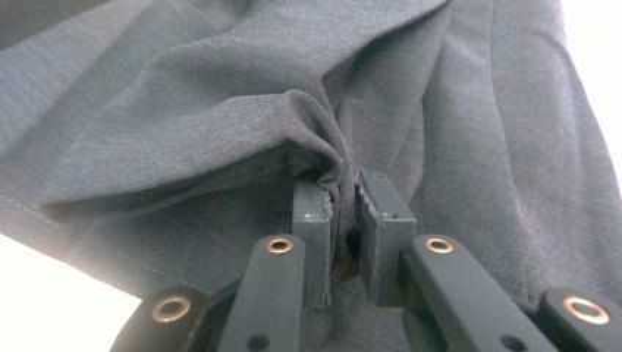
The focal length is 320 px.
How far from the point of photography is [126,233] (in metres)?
0.11

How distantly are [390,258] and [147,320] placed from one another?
0.169ft

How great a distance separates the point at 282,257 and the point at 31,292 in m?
0.15

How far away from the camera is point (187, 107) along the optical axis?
121 millimetres

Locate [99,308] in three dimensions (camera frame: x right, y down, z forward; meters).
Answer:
(-0.088, 0.055, 0.132)

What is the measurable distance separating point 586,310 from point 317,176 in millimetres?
67

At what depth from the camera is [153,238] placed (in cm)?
10.7

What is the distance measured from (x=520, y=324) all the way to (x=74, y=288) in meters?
0.17

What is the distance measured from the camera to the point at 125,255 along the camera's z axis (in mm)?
104

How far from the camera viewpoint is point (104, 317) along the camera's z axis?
12.9cm

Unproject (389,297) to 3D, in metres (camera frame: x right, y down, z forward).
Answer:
(0.019, 0.030, 0.078)

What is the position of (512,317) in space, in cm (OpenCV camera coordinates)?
(3.2, 2.2, 5.0)

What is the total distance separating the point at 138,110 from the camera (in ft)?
0.39

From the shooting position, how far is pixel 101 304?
132 millimetres

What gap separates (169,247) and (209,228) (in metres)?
0.01

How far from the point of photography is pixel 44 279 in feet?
0.49

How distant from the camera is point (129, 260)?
0.343 feet
